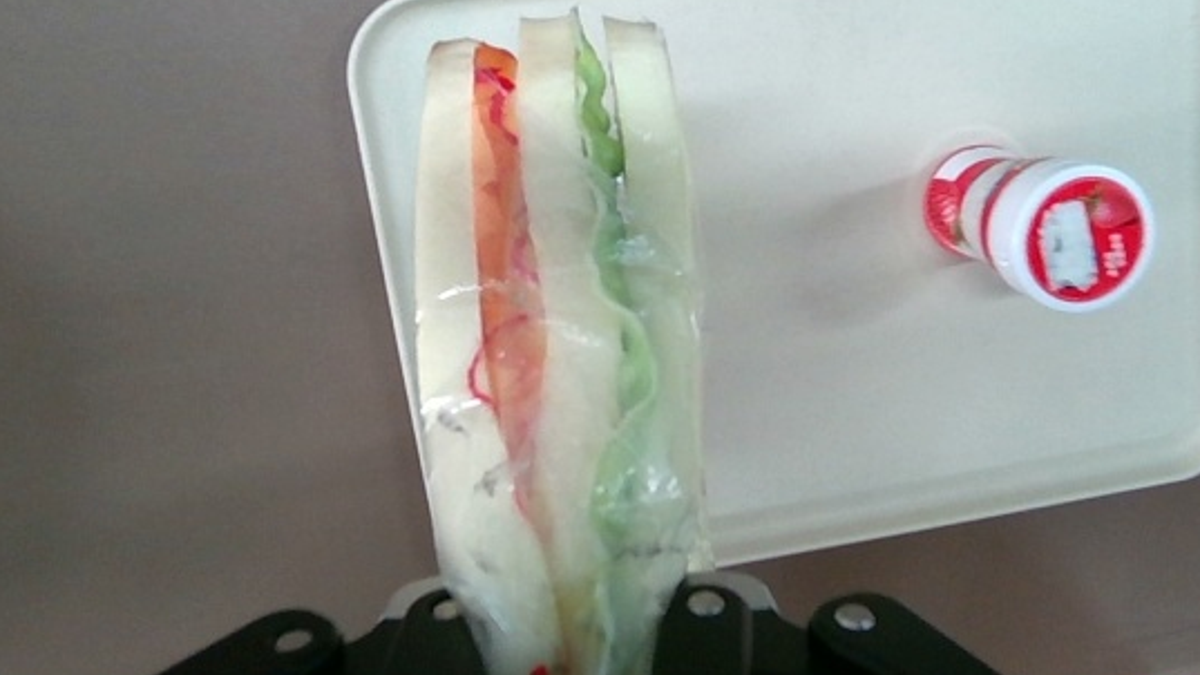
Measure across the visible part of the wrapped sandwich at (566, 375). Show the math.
Actual size: about 4.3 cm
Endpoints: (419, 380), (700, 371)
Size in the image = sqrt((700 - 419)^2 + (380 - 371)^2) = 281 px
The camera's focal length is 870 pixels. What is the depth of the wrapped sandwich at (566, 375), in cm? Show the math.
Distance from the camera = focal length * actual size / size in the image = 870 * 4.3 / 281 = 13.3 cm
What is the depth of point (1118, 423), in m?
0.409
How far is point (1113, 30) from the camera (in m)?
0.373
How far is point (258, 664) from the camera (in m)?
0.100
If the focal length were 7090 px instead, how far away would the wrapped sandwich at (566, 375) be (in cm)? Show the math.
Distance from the camera = focal length * actual size / size in the image = 7090 * 4.3 / 281 = 108.5 cm
